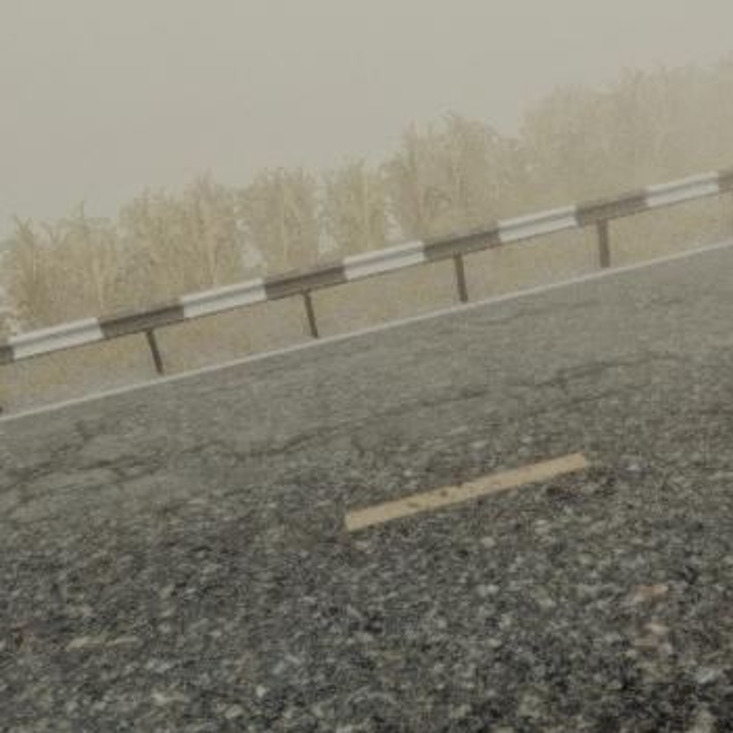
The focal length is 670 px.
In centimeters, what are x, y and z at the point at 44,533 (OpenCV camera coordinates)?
(-252, 127, 523)

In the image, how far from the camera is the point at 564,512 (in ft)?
14.9

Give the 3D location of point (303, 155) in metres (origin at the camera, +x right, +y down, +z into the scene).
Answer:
(-3.13, -10.47, 31.65)

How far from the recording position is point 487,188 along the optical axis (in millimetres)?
12831

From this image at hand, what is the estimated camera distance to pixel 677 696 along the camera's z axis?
3.38m

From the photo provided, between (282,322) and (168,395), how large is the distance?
2.49m

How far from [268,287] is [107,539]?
380 cm

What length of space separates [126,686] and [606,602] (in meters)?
2.65

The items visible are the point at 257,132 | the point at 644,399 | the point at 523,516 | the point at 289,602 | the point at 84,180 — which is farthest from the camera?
the point at 257,132

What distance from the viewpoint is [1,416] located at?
797 centimetres

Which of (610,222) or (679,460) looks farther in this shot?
(610,222)

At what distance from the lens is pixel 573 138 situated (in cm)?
1263

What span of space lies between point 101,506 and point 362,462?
214cm

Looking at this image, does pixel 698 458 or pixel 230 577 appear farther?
pixel 698 458

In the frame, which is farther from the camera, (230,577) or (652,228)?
(652,228)

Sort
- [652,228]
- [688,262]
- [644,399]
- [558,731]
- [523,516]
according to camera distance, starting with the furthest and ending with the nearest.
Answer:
[652,228] → [688,262] → [644,399] → [523,516] → [558,731]

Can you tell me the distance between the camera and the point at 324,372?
7157 millimetres

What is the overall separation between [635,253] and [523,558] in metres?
6.25

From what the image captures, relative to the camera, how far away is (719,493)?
4.49 meters

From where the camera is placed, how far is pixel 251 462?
5.68 metres

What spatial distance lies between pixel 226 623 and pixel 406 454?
75.5 inches
